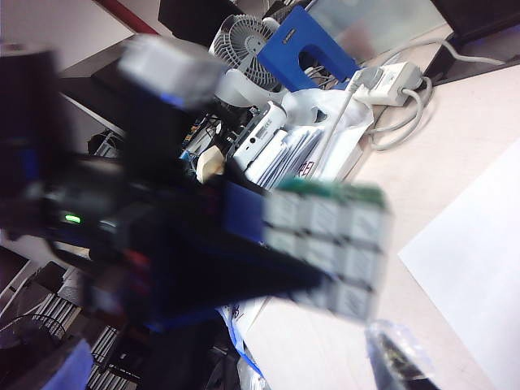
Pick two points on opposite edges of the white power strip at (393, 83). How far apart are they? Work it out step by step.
Real span ≈ 8.3 cm
Edge pixels: (373, 104), (413, 64)
Span in pixels = √((413 - 373)² + (104 - 64)²) = 57 px
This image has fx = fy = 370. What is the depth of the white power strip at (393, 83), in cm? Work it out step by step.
Distance from the camera = focal length · real span / span in pixels = 370 · 8.3 / 57 = 53.9 cm
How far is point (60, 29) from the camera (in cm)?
282.0
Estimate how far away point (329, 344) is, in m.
0.388
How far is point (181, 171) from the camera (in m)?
0.227
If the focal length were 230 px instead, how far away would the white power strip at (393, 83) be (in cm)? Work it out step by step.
Distance from the camera = focal length · real span / span in pixels = 230 · 8.3 / 57 = 33.5 cm
